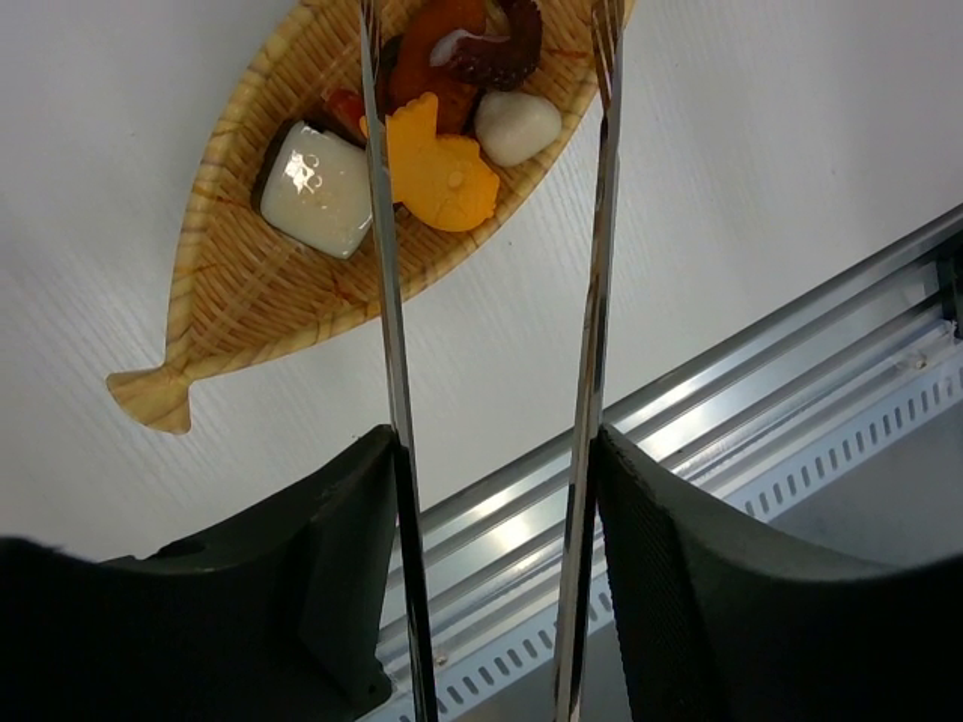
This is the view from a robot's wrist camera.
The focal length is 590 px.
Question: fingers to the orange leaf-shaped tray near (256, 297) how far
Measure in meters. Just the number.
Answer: 0.136

